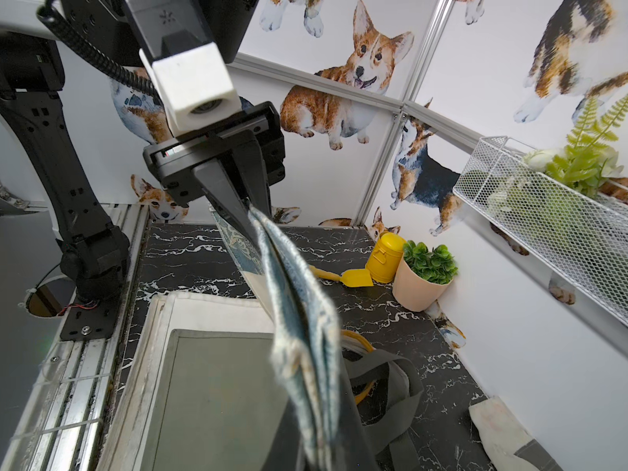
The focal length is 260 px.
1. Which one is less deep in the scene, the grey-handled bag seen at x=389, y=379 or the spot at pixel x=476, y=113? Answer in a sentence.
The nearer one is the grey-handled bag seen at x=389, y=379.
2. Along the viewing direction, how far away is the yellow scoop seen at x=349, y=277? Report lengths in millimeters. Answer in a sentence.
The camera is 747 millimetres from the yellow scoop seen at x=349, y=277.
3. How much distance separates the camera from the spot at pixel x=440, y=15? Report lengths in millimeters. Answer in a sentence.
It's roughly 710 millimetres from the lens.
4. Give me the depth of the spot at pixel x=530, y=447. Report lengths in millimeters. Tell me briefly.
482 millimetres.
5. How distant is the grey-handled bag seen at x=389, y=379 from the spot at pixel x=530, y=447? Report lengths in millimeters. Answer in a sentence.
The distance is about 301 millimetres.
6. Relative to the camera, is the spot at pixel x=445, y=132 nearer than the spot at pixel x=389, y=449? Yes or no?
No
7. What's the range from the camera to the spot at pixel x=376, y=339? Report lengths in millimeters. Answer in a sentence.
The camera is 614 millimetres from the spot at pixel x=376, y=339.
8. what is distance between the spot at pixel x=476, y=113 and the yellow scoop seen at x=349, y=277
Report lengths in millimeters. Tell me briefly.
505 millimetres
